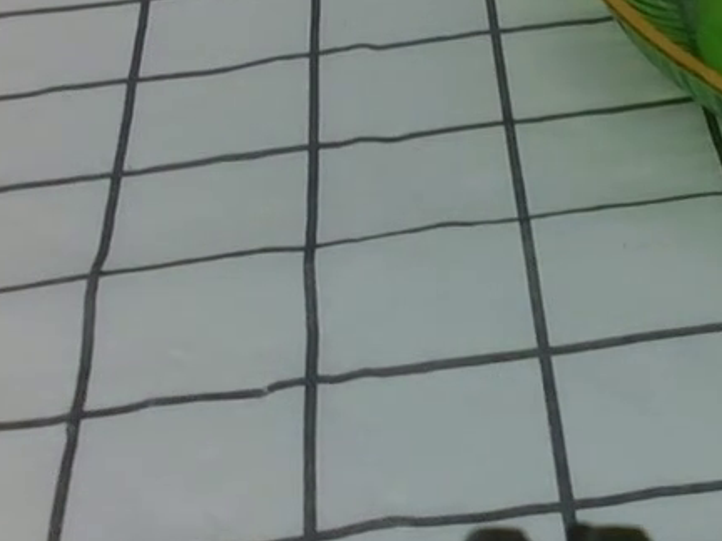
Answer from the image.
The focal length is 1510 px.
Question: distance camera the spot at pixel column 467, row 182
In cm, please.
Answer: About 34.9 centimetres from the camera.

Question: I want to know how far the spot at pixel column 239, row 439 is from the camera. In cm, please.
Answer: Approximately 30.2 centimetres.

Question: distance from camera to the spot at pixel column 378, row 443 (cm)?
Answer: Close to 29.5 centimetres.

Question: How much distance separates the camera from the spot at pixel column 383, row 399 (cm)?
Answer: Its depth is about 30.4 centimetres.

Question: Estimate depth: the spot at pixel column 206, row 453. In cm, please.
Answer: 30.1 centimetres or so.

Question: What depth would a depth sensor at the camera report for the spot at pixel column 600, row 67 (cm)?
Answer: I'd estimate 37.6 centimetres.

